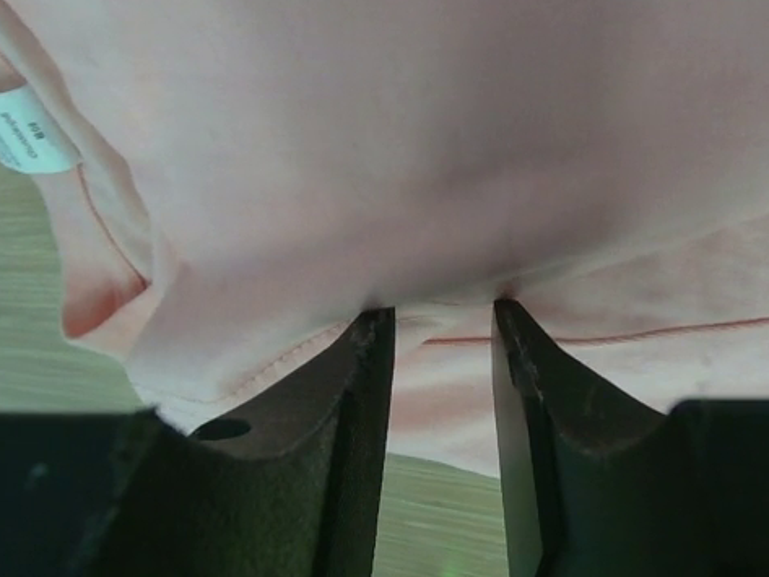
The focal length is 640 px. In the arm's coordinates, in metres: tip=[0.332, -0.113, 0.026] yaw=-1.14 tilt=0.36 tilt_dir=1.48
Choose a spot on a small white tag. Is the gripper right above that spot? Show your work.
Small white tag: pixel (13, 122)
Going straight down, the gripper lands at: (450, 305)
Error right in the image: about -0.119 m
Error up in the image: about 0.027 m
Image right, in the arm's axes = (cos(yaw), sin(yaw)) = (cos(-1.14), sin(-1.14)) = (0.418, -0.909)
Image up, in the arm's axes = (-sin(yaw), cos(yaw)) = (0.909, 0.418)
Move = error right * image right + error up * image up = -0.119 * (0.418, -0.909) + 0.027 * (0.909, 0.418) = (-0.025, 0.119) m
New position = tip + move = (0.332, -0.113) + (-0.025, 0.119) = (0.307, 0.006) m
Length of the move = sqrt((-0.025)^2 + 0.119^2) = 0.122 m
Lined up (within 0.02 m)? 0.122 >= 0.02, so no
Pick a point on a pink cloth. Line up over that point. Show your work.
Pink cloth: pixel (649, 90)
Going straight down, the gripper lands at: (450, 305)
Error right in the image: about 0.034 m
Error up in the image: about 0.060 m
Image right, in the arm's axes = (cos(yaw), sin(yaw)) = (cos(-1.14), sin(-1.14)) = (0.418, -0.909)
Image up, in the arm's axes = (-sin(yaw), cos(yaw)) = (0.909, 0.418)
Move = error right * image right + error up * image up = 0.034 * (0.418, -0.909) + 0.060 * (0.909, 0.418) = (0.069, -0.006) m
New position = tip + move = (0.332, -0.113) + (0.069, -0.006) = (0.401, -0.119) m
Length of the move = sqrt(0.069^2 + (-0.006)^2) = 0.069 m
Lined up before the move (within 0.02 m)? 0.069 >= 0.02, so no
